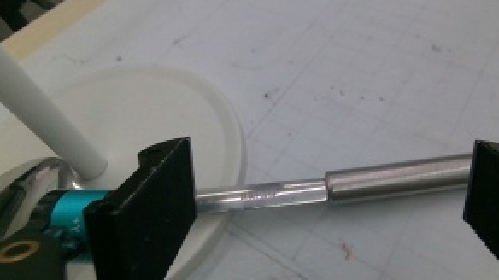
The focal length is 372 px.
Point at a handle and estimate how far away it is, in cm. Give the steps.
Position in the image: (397, 176)
Opposite edges: (397, 162), (401, 192)
Span in the image = √((401 - 397)² + (192 - 162)²) = 30 px
Actual span ≈ 1.9 cm
Depth = focal length · actual span / span in the image = 372 · 1.9 / 30 = 23.6 cm
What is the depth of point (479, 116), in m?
0.265
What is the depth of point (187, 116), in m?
0.280
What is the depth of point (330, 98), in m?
0.290
